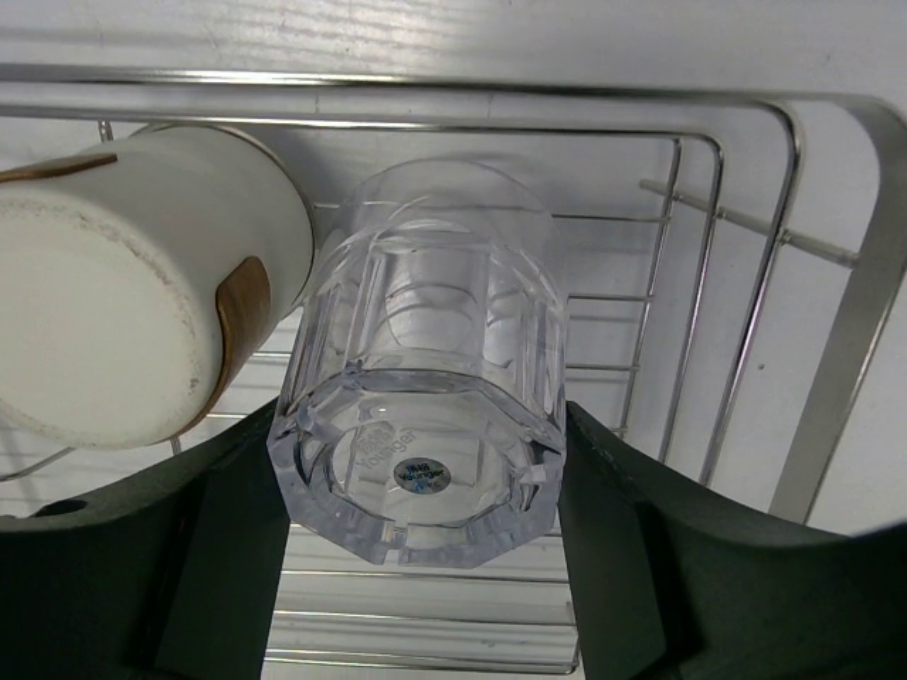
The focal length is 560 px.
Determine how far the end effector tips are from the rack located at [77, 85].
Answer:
18.3 cm
